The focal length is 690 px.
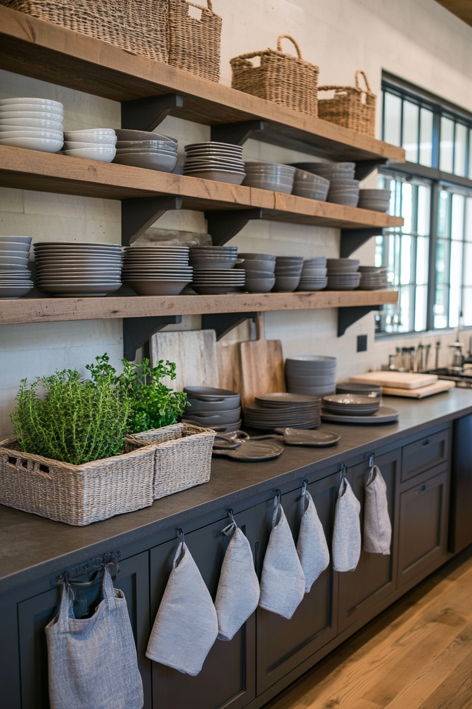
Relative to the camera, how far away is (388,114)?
438 centimetres

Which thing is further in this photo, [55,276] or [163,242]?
[163,242]

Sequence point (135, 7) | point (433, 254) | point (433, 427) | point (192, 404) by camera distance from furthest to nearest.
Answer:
point (433, 254) → point (433, 427) → point (192, 404) → point (135, 7)

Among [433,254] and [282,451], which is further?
[433,254]

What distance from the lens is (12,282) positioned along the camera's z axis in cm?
182

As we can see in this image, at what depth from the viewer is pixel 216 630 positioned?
6.12ft

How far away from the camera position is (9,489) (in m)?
1.81

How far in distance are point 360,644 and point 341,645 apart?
0.08 m

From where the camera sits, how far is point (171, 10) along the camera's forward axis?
7.39 feet

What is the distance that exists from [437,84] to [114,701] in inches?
170

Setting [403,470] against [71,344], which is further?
[403,470]

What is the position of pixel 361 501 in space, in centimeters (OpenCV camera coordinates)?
(48, 57, 266)

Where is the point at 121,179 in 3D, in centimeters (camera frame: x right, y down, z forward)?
(-34, -52, 206)

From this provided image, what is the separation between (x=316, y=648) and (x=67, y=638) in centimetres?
124

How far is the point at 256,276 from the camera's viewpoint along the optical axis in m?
2.71

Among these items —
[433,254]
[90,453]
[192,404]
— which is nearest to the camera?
[90,453]

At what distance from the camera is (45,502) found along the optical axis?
1730mm

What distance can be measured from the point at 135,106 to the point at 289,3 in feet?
4.28

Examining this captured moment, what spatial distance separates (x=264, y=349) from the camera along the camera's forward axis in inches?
123

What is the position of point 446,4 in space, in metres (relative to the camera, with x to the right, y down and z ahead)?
(1.38, -2.29, 4.52)

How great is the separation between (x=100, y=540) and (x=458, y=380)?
3216 mm

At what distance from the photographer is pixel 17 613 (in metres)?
1.47

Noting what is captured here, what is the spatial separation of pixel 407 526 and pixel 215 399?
3.64ft
